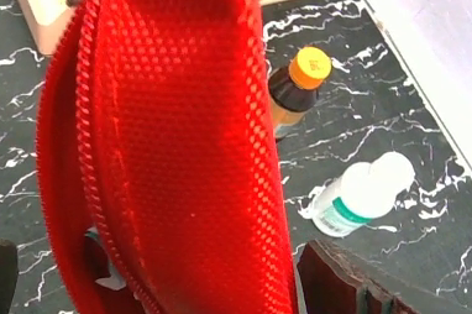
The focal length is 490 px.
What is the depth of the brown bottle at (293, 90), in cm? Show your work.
Actual size ~ 4.2 cm
Endpoints: (273, 72), (312, 106)
Apparent size = sqrt((312 - 273)**2 + (106 - 72)**2) = 52 px
Distance = focal length * actual size / apparent size = 490 * 4.2 / 52 = 39.6 cm
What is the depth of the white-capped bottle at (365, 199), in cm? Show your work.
Actual size ~ 4.5 cm
Endpoints: (348, 167), (376, 218)
Apparent size = sqrt((376 - 348)**2 + (218 - 167)**2) = 58 px
Distance = focal length * actual size / apparent size = 490 * 4.5 / 58 = 38.0 cm
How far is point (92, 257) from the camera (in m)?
0.112
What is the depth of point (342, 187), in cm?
38.5
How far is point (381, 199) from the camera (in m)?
0.368
